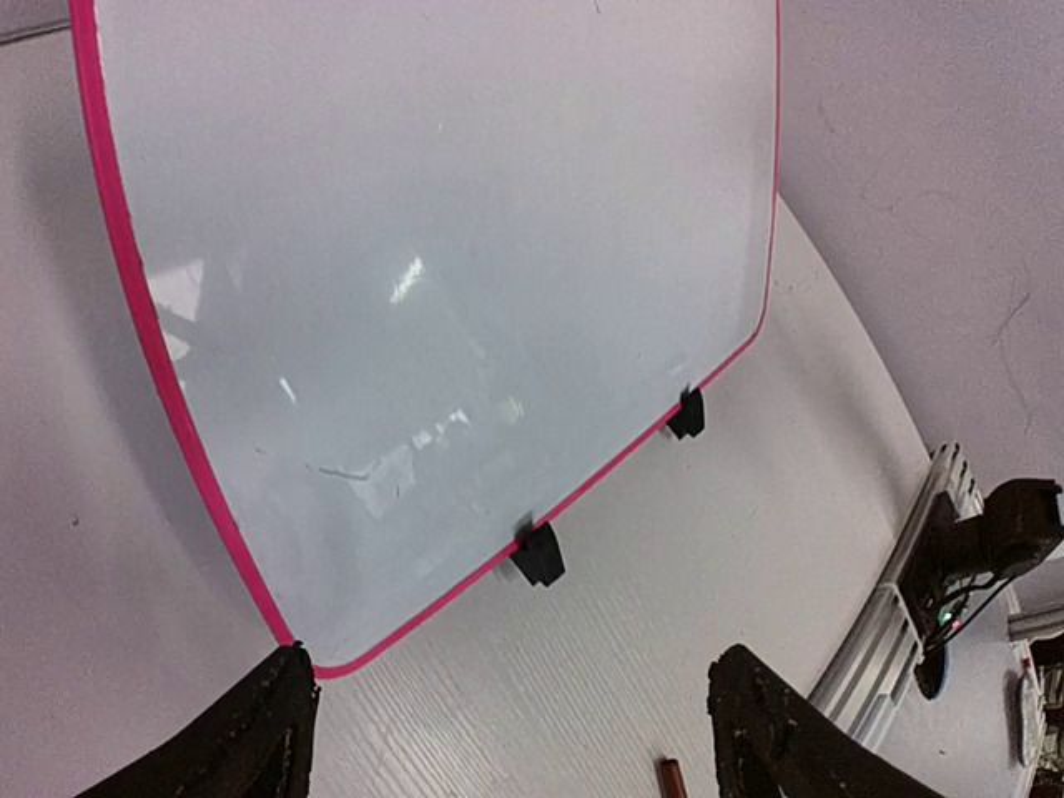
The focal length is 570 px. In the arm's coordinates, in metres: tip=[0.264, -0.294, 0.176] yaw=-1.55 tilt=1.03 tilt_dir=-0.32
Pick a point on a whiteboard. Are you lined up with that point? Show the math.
Whiteboard: pixel (438, 245)
Going straight down, the gripper lands at: (356, 665)
Gap right in the image ~ -0.010 m, after correcting for the viewing angle (in raw pixels, the point is right of the landing spot)
Gap up in the image ~ 0.124 m
Image right, in the arm's axes = (cos(yaw), sin(yaw)) = (cos(-1.55), sin(-1.55)) = (0.021, -1.000)
Image up, in the arm's axes = (-sin(yaw), cos(yaw)) = (1.000, 0.021)
Move = gap right * image right + gap up * image up = -0.010 * (0.021, -1.000) + 0.124 * (1.000, 0.021) = (0.124, 0.013) m
New position = tip + move = (0.264, -0.294) + (0.124, 0.013) = (0.388, -0.281) m
Distance to move = sqrt(0.124**2 + 0.013**2) = 0.125 m
Lined up (within 0.02 m)? 0.125 >= 0.02, so no
